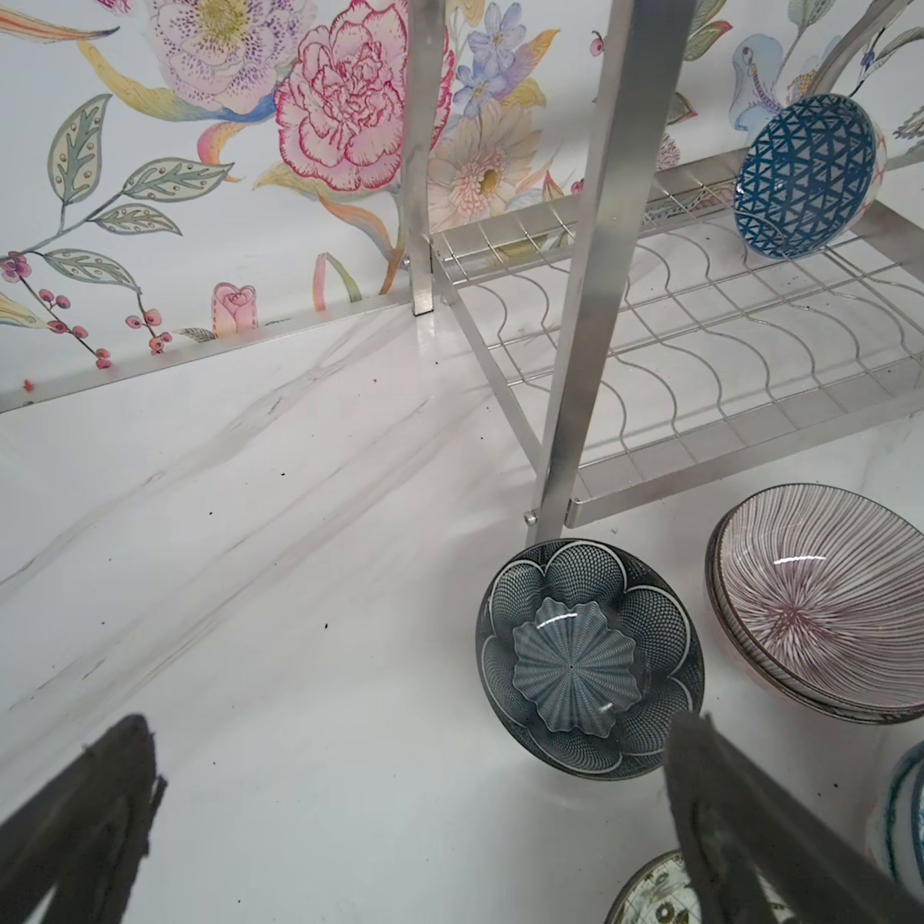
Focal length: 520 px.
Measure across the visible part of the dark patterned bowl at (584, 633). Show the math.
Physical size ≈ 11.4 cm
Edges: (524, 746), (650, 568)
Apparent size = √((650 − 524)² + (746 − 568)²) = 218 px
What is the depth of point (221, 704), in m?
0.328
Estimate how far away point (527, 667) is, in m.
0.307
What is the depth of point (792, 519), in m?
0.311
